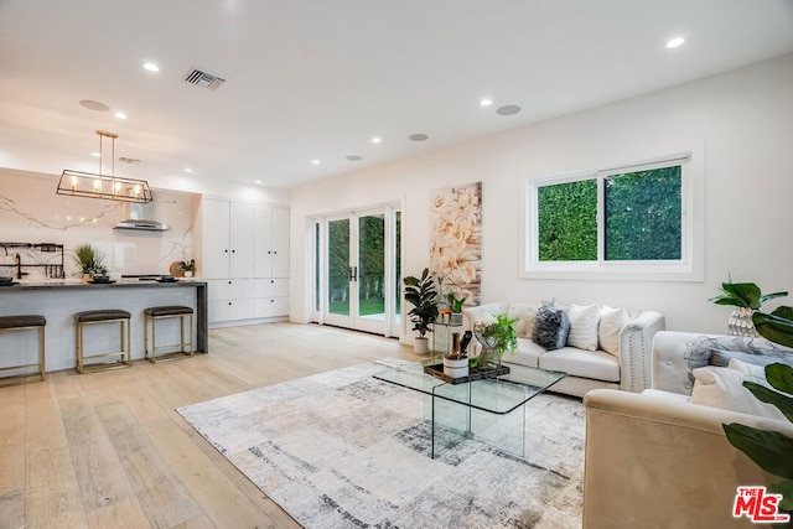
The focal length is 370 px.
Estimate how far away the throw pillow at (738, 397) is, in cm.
134.0
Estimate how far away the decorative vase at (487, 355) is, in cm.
260.5
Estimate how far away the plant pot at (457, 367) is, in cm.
243.2
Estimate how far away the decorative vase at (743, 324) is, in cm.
273.8
